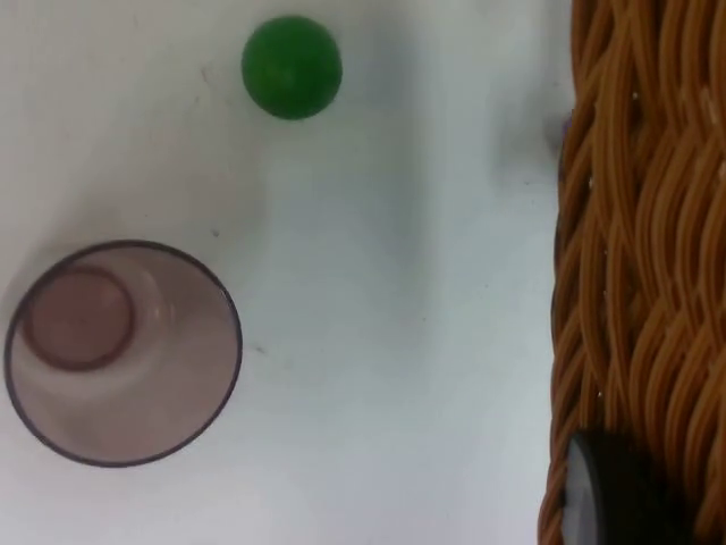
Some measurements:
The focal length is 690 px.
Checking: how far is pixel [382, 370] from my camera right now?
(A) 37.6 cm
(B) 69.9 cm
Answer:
(A)
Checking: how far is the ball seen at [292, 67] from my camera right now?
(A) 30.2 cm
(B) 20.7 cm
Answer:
(A)
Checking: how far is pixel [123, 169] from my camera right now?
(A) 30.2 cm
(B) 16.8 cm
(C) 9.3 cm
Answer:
(A)
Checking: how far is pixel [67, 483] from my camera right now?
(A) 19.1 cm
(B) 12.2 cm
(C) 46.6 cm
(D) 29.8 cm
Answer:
(D)
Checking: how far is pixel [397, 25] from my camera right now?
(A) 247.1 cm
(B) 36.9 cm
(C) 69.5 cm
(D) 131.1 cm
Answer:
(B)
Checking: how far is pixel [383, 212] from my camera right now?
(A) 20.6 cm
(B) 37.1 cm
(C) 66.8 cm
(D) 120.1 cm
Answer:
(B)
